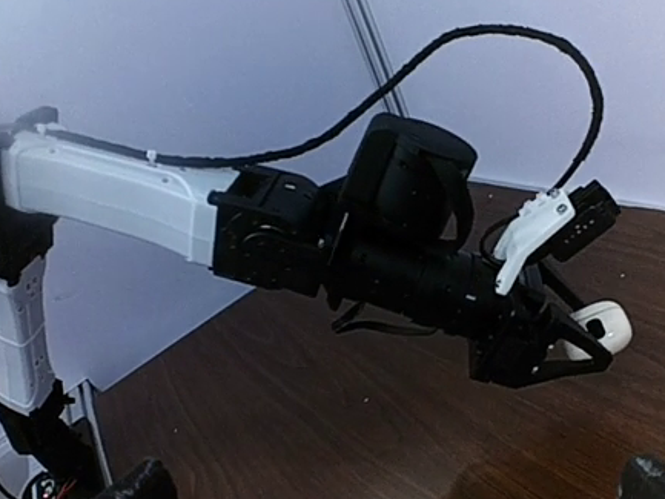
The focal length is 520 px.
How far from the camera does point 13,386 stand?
478 millimetres

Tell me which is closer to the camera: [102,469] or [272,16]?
[102,469]

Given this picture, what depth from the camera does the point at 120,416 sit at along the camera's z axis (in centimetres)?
65.9

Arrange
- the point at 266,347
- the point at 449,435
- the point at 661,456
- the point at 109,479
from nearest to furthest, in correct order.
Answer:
the point at 661,456 → the point at 449,435 → the point at 109,479 → the point at 266,347

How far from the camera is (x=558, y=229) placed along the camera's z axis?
0.303 m

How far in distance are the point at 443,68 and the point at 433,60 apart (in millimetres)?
22

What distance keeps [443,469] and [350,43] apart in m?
0.746

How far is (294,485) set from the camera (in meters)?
0.453

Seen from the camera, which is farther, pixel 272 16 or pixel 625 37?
pixel 272 16

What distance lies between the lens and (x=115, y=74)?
71.1 cm

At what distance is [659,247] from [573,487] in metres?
0.318

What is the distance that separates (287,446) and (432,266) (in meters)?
0.278

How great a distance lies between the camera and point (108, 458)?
1.929 ft

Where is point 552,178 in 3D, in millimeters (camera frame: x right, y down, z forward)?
(331, -106, 735)

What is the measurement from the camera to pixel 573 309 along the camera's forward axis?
14.36 inches

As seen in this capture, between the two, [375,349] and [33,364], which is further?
[375,349]

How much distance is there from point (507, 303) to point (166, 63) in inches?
25.52

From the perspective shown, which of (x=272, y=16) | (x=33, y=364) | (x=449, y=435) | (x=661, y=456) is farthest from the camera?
(x=272, y=16)

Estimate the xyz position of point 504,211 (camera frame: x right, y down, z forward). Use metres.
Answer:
(0.250, -0.055, 0.730)

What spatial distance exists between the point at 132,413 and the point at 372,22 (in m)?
0.752

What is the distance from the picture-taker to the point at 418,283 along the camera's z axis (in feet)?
1.076

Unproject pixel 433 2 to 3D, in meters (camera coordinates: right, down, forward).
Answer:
(0.150, -0.380, 0.729)

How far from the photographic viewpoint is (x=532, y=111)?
0.694 m
